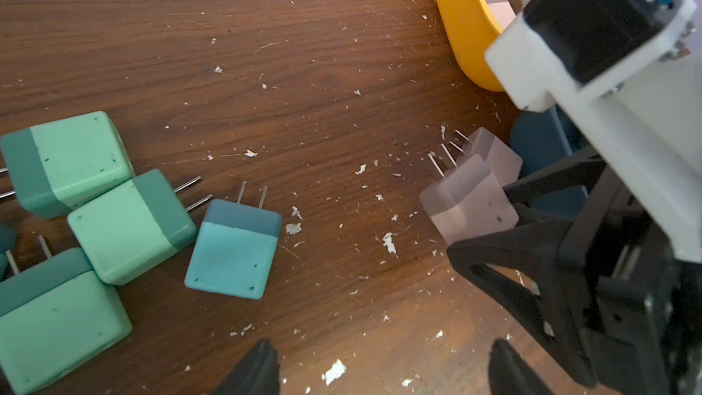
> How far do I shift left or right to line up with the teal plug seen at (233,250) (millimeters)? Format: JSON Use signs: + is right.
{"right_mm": -80}
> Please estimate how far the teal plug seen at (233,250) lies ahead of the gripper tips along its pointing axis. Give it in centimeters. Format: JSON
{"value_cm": 7.9}
